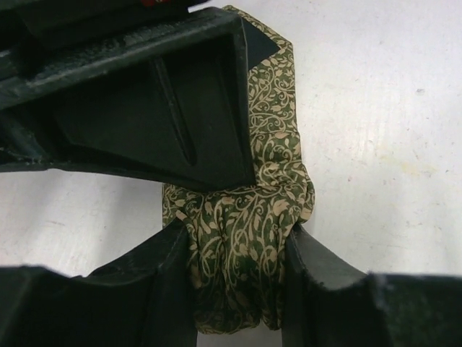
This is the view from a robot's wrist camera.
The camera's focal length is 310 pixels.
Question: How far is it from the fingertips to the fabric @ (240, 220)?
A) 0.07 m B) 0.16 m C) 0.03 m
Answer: C)

